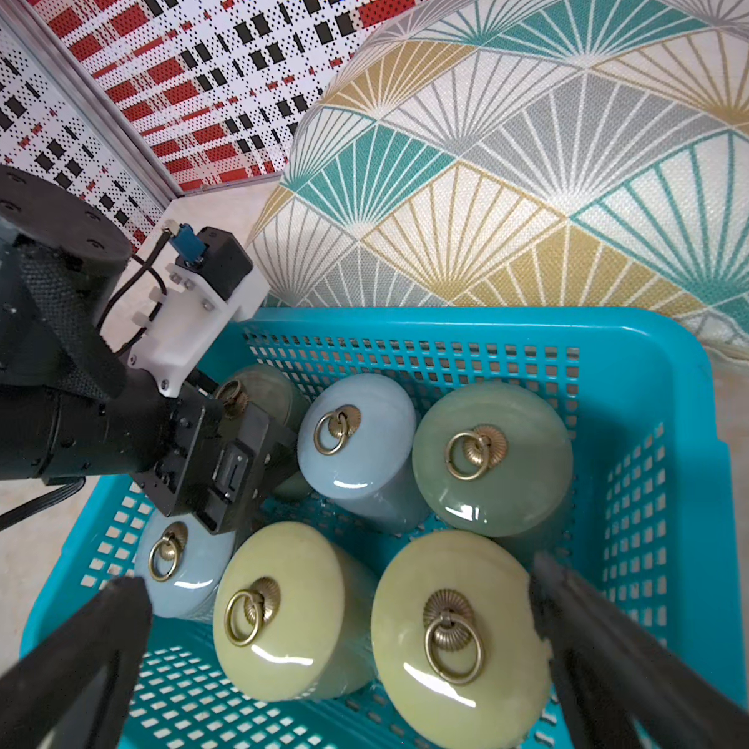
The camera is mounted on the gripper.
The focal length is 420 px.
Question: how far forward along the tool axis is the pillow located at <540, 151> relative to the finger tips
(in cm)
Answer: 19.3

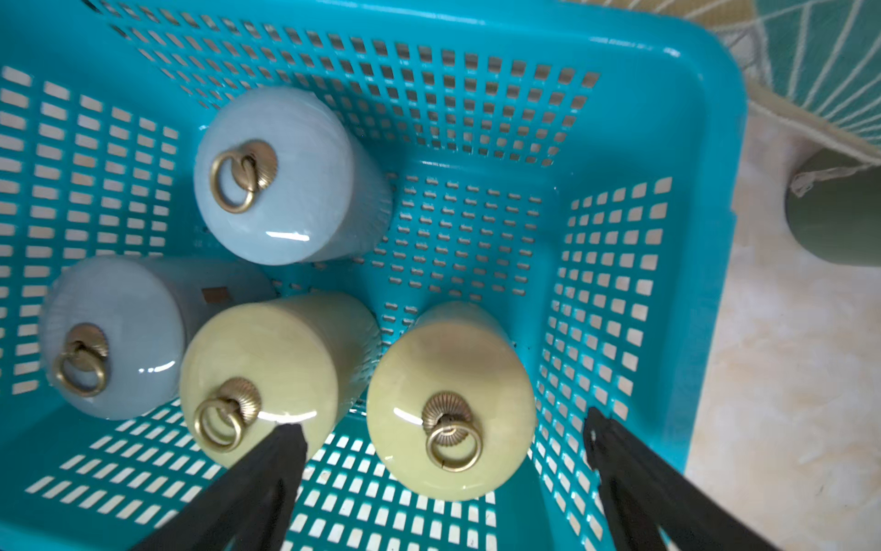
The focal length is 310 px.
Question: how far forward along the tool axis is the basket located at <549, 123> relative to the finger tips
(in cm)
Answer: 12.5

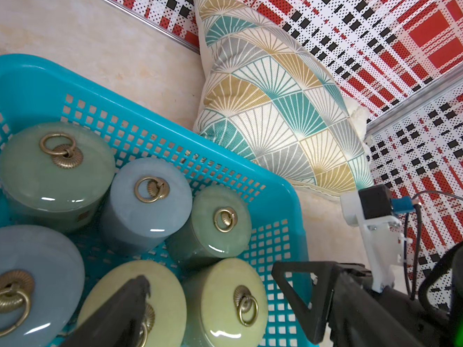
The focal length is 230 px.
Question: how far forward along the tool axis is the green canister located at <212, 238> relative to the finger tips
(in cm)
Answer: 12.0

